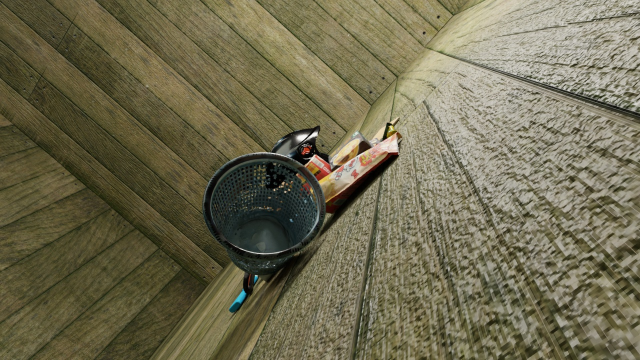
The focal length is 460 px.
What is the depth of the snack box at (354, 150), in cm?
109.6
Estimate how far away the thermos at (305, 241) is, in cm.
105.7
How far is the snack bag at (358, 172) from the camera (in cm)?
92.3
